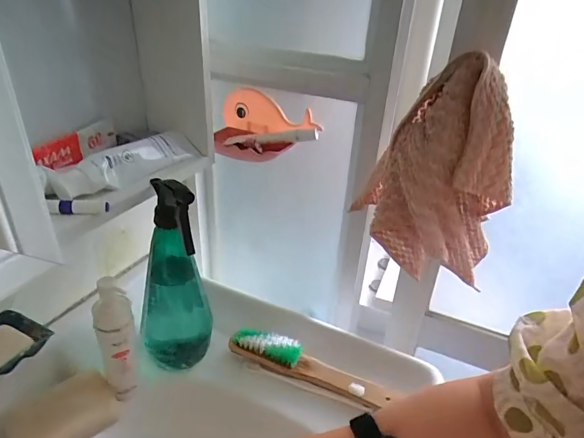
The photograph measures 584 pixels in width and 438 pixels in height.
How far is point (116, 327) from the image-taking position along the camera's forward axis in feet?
1.450

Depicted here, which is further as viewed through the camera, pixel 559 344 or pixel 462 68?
pixel 462 68

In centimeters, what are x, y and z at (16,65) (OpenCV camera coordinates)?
(-49.8, -27.8, 71.3)

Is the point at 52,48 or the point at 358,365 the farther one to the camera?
the point at 52,48

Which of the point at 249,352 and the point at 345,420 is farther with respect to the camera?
the point at 249,352

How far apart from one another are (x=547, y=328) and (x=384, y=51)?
31.8 cm

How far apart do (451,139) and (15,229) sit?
1.296 ft

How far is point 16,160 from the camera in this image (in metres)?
0.290

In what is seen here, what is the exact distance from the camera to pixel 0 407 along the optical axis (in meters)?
0.440

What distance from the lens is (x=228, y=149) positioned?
0.551 m

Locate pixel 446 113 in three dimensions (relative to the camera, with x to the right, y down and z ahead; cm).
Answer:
(15.6, -10.6, 39.7)

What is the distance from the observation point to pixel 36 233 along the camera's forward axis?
0.314 meters

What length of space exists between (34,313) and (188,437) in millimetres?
285

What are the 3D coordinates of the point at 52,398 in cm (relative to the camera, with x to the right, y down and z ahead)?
(-27.7, 20.8, 45.6)

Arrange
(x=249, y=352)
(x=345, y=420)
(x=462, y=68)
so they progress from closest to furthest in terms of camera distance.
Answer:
(x=462, y=68) < (x=345, y=420) < (x=249, y=352)

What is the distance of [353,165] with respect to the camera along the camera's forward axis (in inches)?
21.34

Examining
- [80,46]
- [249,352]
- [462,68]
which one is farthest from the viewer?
[80,46]

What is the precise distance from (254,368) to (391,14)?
46.4 centimetres

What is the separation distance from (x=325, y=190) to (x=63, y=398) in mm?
459

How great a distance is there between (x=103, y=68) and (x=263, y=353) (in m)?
0.524

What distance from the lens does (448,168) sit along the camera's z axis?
40.7cm

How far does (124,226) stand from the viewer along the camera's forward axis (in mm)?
578

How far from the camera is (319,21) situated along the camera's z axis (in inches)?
16.17
